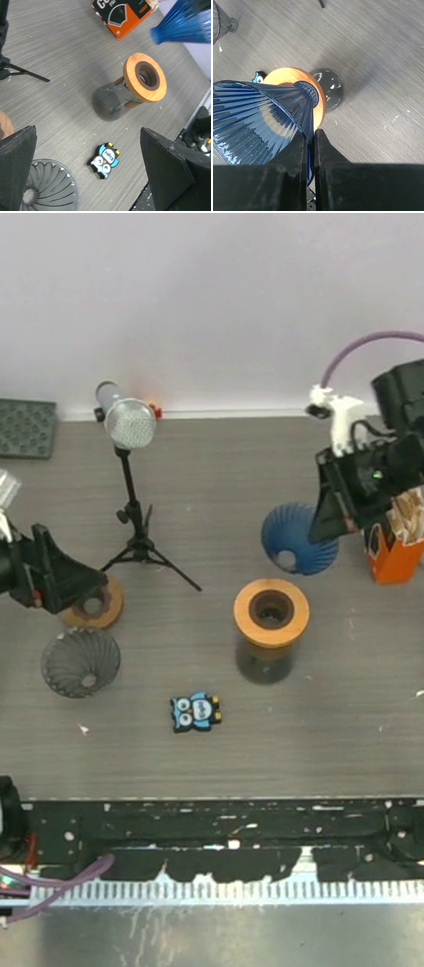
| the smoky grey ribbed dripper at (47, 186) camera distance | 29.9 cm |
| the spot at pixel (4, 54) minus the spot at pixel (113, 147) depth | -7.4 cm |
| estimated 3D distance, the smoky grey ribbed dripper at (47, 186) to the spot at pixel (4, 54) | 26.8 cm |
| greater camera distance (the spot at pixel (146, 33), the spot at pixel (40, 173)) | the spot at pixel (146, 33) |
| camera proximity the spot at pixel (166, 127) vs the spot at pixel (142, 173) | the spot at pixel (142, 173) |
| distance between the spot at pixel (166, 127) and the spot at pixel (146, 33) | 33.3 cm |
